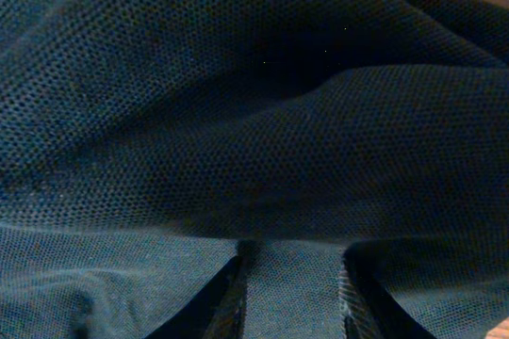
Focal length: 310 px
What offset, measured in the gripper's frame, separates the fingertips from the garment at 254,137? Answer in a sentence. Relative to the gripper's fingertips, the garment at 254,137 is positioned 0.8 centimetres to the left, 4.9 centimetres up and 0.7 centimetres back.
